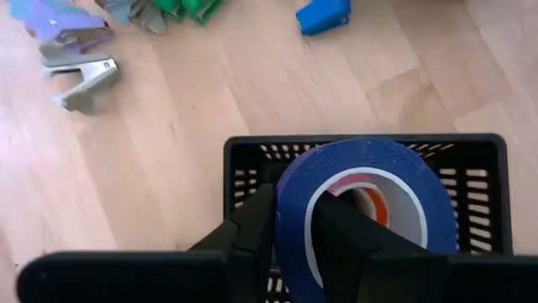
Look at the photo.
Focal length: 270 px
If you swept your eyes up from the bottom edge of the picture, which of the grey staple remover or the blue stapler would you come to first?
the grey staple remover

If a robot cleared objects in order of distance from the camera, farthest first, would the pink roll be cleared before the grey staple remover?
no

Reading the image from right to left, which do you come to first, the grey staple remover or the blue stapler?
the blue stapler

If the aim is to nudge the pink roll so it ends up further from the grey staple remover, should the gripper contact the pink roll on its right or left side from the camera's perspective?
left

